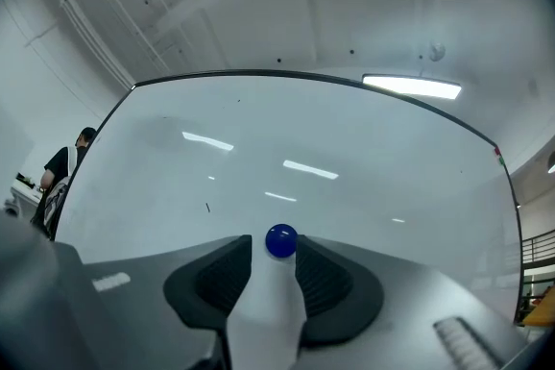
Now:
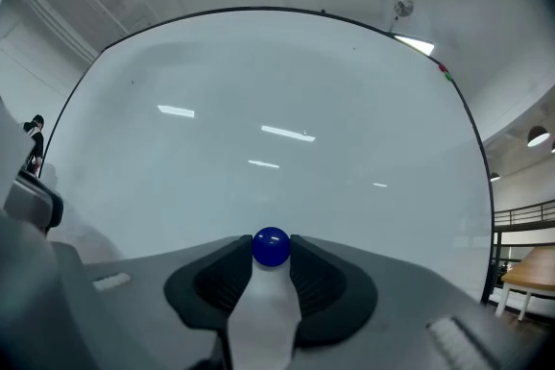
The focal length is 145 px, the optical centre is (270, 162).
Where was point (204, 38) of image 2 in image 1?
[316, 138]
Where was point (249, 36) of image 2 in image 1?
[377, 148]
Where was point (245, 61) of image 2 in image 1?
[392, 210]
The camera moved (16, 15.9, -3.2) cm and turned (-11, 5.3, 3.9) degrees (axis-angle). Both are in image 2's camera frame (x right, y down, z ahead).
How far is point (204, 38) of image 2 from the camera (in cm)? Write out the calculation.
Same point in image 1: (316, 138)
Lens distortion: too large to triangulate
Depth by eye: about 20.4 cm
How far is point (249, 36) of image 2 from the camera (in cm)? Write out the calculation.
Same point in image 1: (377, 148)
Lens distortion: too large to triangulate
Depth by eye: about 20.3 cm
